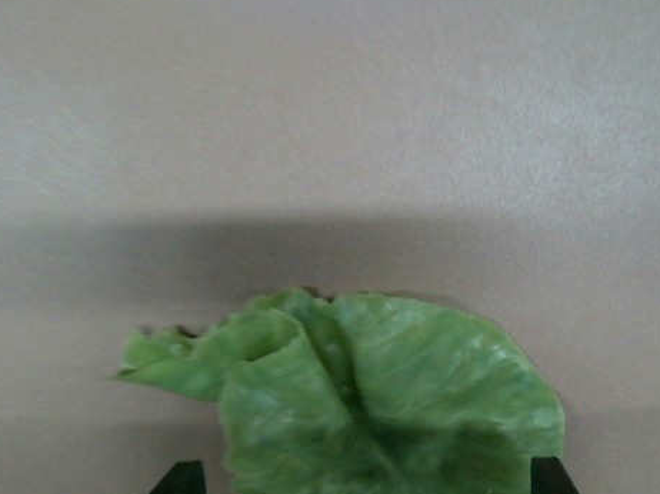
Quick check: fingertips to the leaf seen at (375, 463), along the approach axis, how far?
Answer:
About 26 millimetres, forward only.
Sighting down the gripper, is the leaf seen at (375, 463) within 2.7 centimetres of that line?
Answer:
yes
